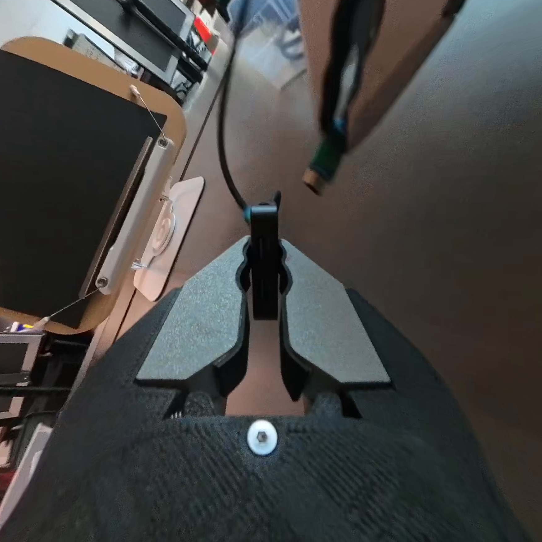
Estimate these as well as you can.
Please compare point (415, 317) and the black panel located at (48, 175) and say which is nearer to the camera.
point (415, 317)

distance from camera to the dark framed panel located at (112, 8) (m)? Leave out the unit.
0.619

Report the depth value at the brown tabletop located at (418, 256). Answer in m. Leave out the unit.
0.148

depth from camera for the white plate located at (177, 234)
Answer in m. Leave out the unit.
0.416

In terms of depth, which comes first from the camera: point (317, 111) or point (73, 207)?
point (317, 111)

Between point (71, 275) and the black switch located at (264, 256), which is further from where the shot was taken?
point (71, 275)

